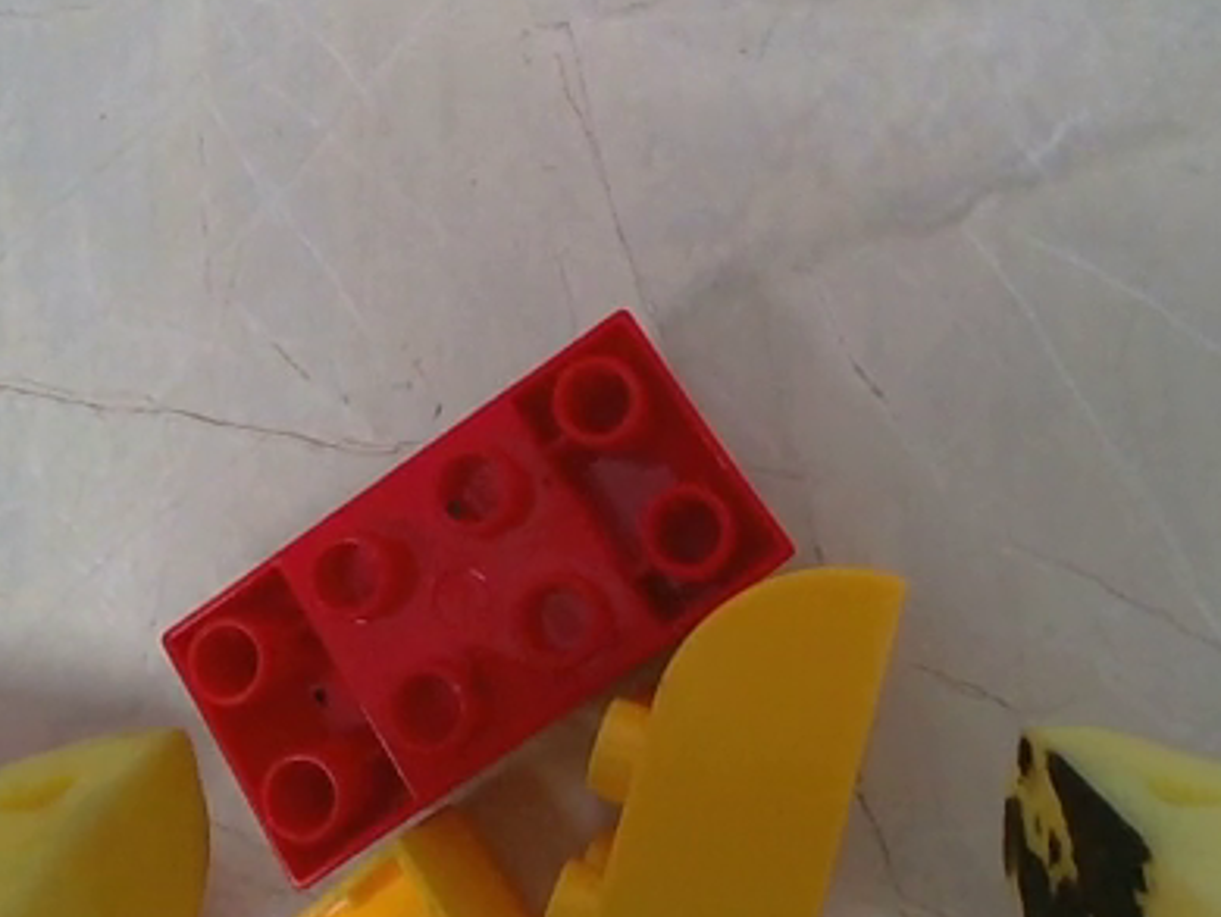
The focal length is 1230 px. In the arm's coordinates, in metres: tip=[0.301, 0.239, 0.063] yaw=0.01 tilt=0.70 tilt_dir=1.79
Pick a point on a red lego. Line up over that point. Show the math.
Red lego: pixel (574, 527)
Where the gripper would land: (639, 762)
Offset right in the picture ~ -0.008 m
Offset up in the picture ~ 0.022 m
Picture right, in the arm's axes = (cos(yaw), sin(yaw)) = (cos(0.01), sin(0.01)) = (1.000, 0.010)
Picture up, in the arm's axes = (-sin(yaw), cos(yaw)) = (-0.010, 1.000)
Move = offset right * picture right + offset up * picture up = -0.008 * (1.000, 0.010) + 0.022 * (-0.010, 1.000) = (-0.008, 0.022) m
Target = tip + move = (0.301, 0.239) + (-0.008, 0.022) = (0.293, 0.261) m
Distance to move = sqrt((-0.008)**2 + 0.022**2) = 0.023 m
Lined up before the move (within 0.02 m)? 0.023 >= 0.02, so no
